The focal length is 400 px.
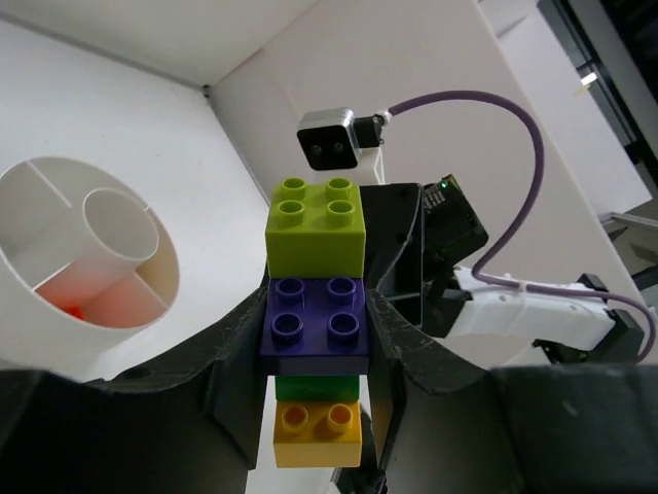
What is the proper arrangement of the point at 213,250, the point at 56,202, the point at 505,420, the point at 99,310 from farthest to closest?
the point at 213,250 > the point at 99,310 > the point at 56,202 > the point at 505,420

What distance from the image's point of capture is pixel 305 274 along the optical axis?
0.136 m

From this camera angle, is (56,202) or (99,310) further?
(99,310)

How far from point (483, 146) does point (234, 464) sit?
81.0 cm

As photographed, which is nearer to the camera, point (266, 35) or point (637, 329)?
point (637, 329)

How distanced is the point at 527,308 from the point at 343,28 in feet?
2.217

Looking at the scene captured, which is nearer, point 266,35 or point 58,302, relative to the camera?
point 58,302

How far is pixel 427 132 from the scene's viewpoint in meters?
0.811

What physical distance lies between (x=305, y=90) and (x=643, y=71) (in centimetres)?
330.0

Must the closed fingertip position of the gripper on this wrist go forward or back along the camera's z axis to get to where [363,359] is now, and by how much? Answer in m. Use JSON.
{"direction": "back", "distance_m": 0.039}

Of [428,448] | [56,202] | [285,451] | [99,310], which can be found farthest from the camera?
[99,310]

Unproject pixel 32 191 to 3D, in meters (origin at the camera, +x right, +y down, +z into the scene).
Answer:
(-0.216, -0.044, 0.287)

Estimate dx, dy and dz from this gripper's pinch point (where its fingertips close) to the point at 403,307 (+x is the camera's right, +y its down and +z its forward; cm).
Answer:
(5.4, 2.1, 12.4)

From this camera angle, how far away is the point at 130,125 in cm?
56.6

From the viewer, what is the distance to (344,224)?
12.9 centimetres

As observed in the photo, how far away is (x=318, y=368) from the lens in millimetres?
112

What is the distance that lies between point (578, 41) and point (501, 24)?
180.4 centimetres

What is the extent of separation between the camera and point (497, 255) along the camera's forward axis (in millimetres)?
821

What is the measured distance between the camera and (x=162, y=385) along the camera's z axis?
63 millimetres

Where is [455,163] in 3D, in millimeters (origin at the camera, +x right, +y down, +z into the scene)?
(249, -180, 806)

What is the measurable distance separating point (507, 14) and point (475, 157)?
4.367ft

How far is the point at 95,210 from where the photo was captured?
0.979ft

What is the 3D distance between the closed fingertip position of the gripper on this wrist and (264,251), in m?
0.591

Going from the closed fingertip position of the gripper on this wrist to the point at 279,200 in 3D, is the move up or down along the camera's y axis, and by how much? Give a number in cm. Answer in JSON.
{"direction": "up", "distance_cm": 3.5}

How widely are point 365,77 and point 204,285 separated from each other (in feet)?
1.796

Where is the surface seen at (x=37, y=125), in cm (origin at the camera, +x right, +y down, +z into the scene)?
(-31.5, -13.6, 42.5)

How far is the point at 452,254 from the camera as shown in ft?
1.188
